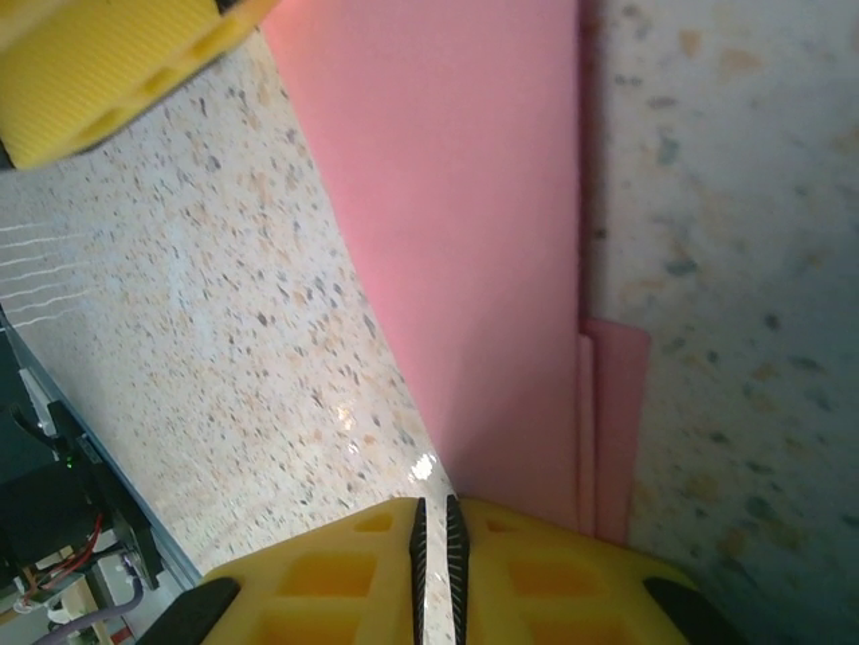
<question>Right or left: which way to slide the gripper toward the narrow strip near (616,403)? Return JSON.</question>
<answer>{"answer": "right"}</answer>
